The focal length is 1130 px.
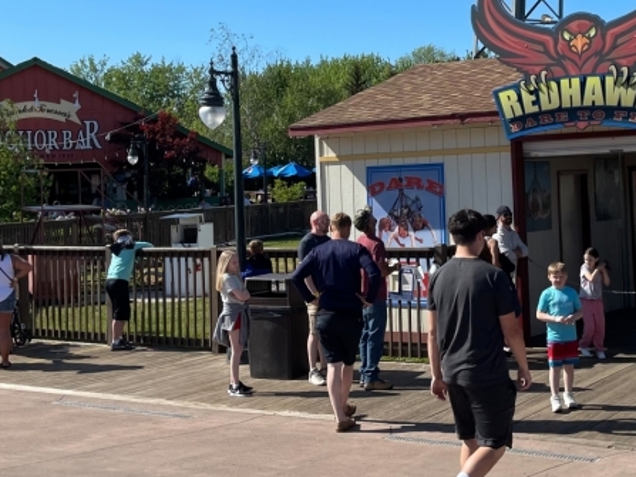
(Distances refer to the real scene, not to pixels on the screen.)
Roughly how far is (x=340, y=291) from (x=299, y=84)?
55104mm

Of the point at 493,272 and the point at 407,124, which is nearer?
the point at 493,272

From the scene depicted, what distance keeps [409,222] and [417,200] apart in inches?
11.9

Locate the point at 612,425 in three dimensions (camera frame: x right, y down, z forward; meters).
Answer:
(2.37, 1.50, 9.08)

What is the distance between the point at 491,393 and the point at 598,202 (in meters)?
10.6

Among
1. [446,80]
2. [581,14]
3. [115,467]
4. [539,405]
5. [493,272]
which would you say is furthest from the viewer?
[446,80]

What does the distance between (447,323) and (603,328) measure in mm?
6785

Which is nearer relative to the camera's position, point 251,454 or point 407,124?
point 251,454

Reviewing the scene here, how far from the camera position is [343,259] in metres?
9.20

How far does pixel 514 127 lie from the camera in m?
12.3

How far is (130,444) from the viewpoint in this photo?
30.2 feet

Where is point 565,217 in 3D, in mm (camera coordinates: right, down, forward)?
(3346, -280, 15105)

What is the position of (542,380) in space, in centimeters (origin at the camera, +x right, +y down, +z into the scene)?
(224, 142, 1127)

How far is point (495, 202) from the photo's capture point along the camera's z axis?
1320 cm

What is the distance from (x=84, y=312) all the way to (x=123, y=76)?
2495 inches

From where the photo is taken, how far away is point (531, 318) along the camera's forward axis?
13737 mm

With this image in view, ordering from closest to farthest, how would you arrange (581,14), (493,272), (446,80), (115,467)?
(493,272) < (115,467) < (581,14) < (446,80)

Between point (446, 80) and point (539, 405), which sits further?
point (446, 80)

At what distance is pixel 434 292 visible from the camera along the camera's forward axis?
254 inches

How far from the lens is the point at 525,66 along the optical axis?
12214 millimetres

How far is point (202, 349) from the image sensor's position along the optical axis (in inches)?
566

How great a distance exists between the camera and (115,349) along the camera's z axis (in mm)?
14700

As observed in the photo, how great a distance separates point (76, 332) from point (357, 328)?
23.6 feet
